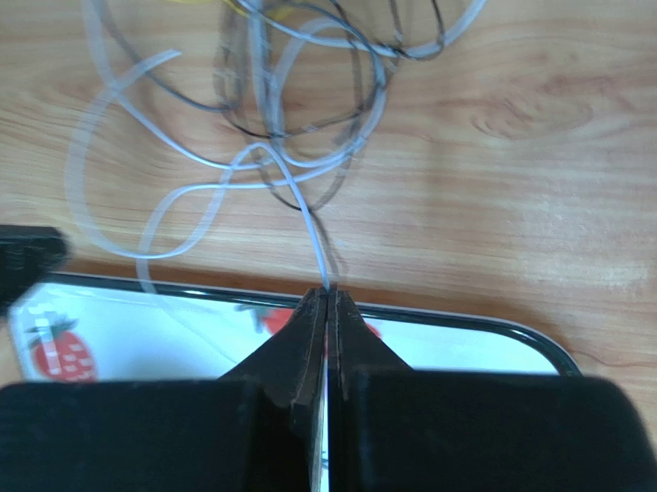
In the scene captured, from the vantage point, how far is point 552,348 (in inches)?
7.95

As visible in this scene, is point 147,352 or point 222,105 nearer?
point 222,105

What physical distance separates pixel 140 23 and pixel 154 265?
5.29 inches

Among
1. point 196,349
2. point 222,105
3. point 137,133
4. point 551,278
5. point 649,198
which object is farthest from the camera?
point 196,349

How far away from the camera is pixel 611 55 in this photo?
0.175 metres

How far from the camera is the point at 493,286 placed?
217 mm

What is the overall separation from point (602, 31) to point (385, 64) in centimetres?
8.5

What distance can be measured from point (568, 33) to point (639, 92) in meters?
0.036

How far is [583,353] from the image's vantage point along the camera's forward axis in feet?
0.704

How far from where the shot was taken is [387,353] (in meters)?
0.087

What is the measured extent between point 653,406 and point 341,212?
6.88 inches

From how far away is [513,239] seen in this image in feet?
0.681

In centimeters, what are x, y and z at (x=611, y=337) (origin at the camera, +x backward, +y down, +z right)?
(-20.8, 4.3, 13.1)

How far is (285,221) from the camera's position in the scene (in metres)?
0.239

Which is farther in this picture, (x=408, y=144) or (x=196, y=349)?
(x=196, y=349)

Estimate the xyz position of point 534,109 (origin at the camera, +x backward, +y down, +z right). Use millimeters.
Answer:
(-189, -57, 87)

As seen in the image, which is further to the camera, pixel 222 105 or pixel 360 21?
pixel 222 105

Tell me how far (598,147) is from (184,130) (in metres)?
0.197

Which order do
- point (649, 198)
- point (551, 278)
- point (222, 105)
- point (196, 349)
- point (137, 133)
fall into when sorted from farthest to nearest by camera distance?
point (196, 349) → point (137, 133) → point (222, 105) → point (551, 278) → point (649, 198)

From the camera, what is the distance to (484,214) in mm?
208

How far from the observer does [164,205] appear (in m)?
0.259

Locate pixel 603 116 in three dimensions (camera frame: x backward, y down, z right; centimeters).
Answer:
(-18.2, -5.3, 11.2)

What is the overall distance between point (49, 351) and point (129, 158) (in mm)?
165
